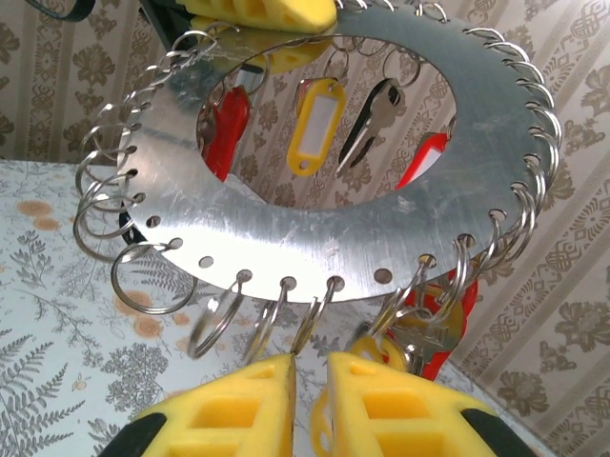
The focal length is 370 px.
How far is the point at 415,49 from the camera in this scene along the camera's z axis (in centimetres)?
13.4

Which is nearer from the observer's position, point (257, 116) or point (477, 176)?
point (477, 176)

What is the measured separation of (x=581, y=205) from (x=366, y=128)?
1.510 ft

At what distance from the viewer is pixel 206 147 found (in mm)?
153

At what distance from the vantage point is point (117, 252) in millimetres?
489

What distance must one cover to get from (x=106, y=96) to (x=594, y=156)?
79.7 centimetres

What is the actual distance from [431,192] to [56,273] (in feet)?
1.489

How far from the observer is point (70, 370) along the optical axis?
0.329m

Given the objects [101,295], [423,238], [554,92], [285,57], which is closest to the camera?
[423,238]

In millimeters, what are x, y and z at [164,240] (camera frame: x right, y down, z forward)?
(-39, 3, 100)

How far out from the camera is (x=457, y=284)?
3.41 inches

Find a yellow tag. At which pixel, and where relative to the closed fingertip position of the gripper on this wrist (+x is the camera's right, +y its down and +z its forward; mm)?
(316,124), offset (3, -87, 91)

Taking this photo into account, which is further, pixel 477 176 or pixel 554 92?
pixel 554 92

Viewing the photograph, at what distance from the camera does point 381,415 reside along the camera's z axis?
72 millimetres

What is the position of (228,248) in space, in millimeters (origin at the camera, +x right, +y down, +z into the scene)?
(-21, 5, 97)

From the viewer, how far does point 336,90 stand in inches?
6.94

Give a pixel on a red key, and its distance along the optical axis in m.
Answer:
[229, 115], 0.163 m

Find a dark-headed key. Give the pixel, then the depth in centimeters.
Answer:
(363, 129), 17.5 centimeters

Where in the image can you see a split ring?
(314, 320)

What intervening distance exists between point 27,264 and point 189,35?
1.263ft

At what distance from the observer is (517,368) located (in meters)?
0.547
